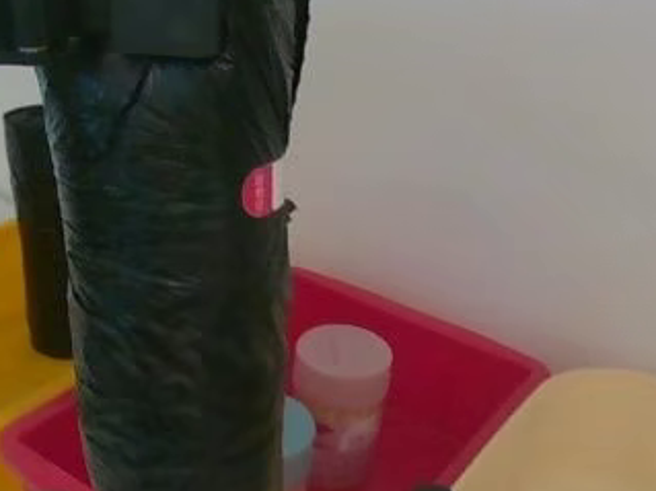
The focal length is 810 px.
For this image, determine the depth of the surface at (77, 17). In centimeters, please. It's 13.7 cm away.
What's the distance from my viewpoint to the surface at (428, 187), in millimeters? 527 mm.
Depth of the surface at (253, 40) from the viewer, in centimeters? Close to 14.3 cm.
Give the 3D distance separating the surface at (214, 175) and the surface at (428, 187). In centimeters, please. 39.0 cm or so.
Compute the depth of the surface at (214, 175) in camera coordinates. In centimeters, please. Looks like 14.7 cm.
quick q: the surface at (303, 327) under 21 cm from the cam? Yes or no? no
